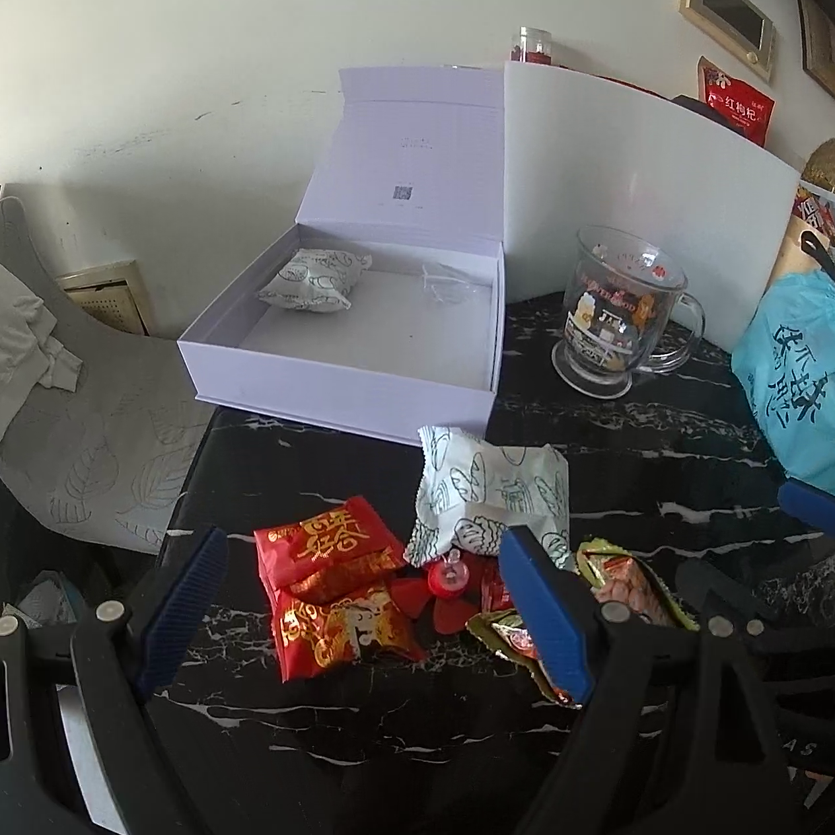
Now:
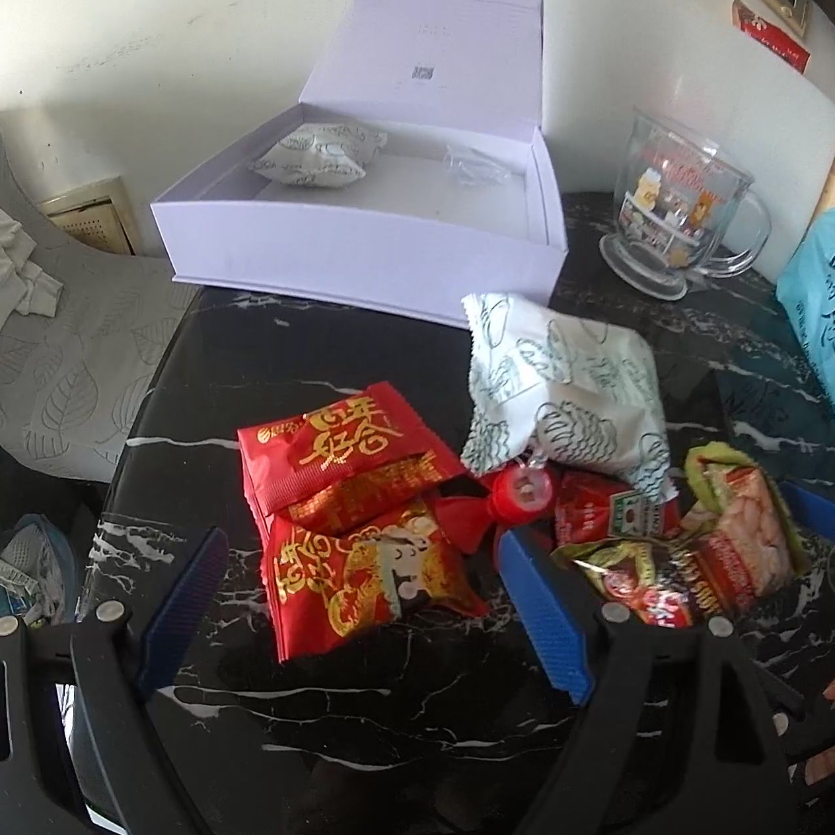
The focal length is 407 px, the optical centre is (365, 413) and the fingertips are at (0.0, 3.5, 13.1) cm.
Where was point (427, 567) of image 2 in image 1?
[379, 625]
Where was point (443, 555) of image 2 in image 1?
[392, 618]
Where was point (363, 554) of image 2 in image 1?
[337, 616]
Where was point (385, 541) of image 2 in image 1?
[352, 608]
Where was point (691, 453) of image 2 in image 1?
[581, 547]
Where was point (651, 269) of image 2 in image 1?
[594, 374]
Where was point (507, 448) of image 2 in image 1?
[435, 549]
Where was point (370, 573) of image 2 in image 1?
[341, 629]
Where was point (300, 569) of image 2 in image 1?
[297, 625]
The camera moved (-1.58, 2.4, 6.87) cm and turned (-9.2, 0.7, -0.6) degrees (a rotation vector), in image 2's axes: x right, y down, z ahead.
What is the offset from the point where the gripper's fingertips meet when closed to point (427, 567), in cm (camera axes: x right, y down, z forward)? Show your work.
Same point in image 1: (379, 625)
Lens distortion: significant, but it mostly cancels in the depth
Corrected for the turn = (379, 625) rotated by (9.2, -0.7, 0.6) degrees = (372, 548)
Shift in x = 372 - 427 = -55 px
Pixels from centre = 372 - 365 = 7 px
Depth = (focal length * move right - pixels from centre * move ahead) / shift = (407 * (-1.58) - 7 * 6.87) / (-55) = (-643.06 - 48.09) / (-55) = -691.15 / (-55) = 12.6 cm
Right of the camera ~ 2.0 cm
Down from the camera ~ 5.1 cm
Offset = (right, down, depth) - fingertips = (2.0, 5.1, 12.6) - (0.0, 3.5, 13.1) = (2.0, 1.6, -0.5) cm
Would closing now pinch that exact spot? maybe
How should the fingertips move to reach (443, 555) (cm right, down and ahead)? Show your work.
Same point in image 1: (392, 618)
Lens distortion: significant, but it mostly cancels in the depth
Corrected for the turn = (392, 618) rotated by (9.2, -0.7, 0.6) degrees = (384, 542)
Shift in x = 384 - 443 = -59 px
Pixels from centre = 384 - 365 = 19 px
Depth = (focal length * move right - pixels from centre * move ahead) / shift = (407 * (-1.58) - 19 * 6.87) / (-59) = (-643.06 - 130.53) / (-59) = -773.59 / (-59) = 13.1 cm
Right of the camera ~ 2.7 cm
Down from the camera ~ 4.8 cm
Offset = (right, down, depth) - fingertips = (2.7, 4.8, 13.1) - (0.0, 3.5, 13.1) = (2.7, 1.3, 0.0) cm
Would closing now pinch that exact spot? maybe
